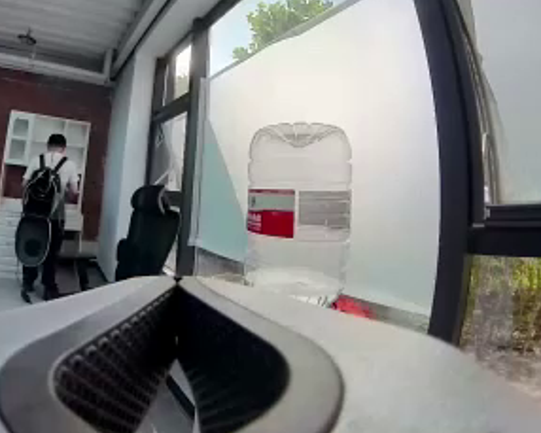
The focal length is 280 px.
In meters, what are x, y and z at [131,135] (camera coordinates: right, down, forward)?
(-1.365, -0.776, 2.524)

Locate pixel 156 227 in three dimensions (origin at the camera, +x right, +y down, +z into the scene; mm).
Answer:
(-620, 82, 1519)

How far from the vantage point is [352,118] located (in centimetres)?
112.4

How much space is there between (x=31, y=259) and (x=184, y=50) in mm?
2451

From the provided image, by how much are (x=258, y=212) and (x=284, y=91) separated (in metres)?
0.96

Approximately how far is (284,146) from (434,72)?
0.58 metres

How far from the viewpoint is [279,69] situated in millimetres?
1400

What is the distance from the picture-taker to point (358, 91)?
3.572 ft

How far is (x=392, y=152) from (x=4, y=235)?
3.35m

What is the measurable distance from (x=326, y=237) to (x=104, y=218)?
310.2 centimetres

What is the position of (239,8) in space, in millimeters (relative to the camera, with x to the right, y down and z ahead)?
(-143, -1428, 1654)

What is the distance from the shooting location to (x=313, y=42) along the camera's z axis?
1.22 metres

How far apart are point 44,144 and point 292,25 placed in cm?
305.9

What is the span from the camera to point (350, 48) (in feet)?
3.56

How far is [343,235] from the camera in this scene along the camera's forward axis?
65.4 centimetres

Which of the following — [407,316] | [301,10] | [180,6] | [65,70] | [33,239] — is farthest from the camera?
[65,70]

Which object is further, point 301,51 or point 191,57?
point 191,57

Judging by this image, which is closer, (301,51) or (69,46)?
(301,51)

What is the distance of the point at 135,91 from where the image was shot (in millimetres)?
2478

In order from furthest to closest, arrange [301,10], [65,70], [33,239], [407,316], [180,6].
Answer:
[65,70] > [33,239] > [180,6] > [301,10] > [407,316]

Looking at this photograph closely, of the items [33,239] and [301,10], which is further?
[33,239]

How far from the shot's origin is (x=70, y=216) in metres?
2.78

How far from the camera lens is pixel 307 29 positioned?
1.23m
